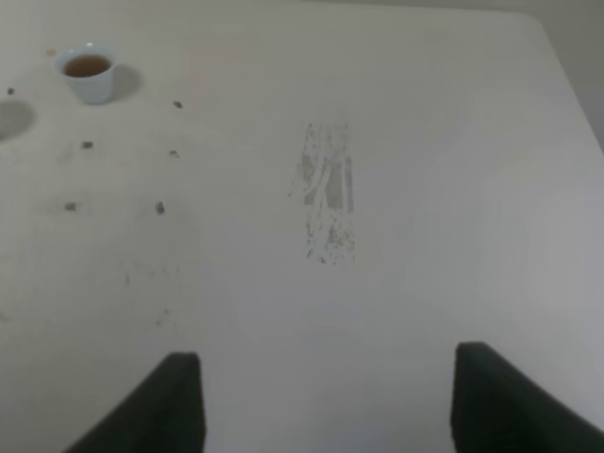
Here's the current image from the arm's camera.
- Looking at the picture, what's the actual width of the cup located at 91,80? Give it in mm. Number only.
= 46
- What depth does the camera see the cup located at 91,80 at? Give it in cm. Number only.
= 52.3
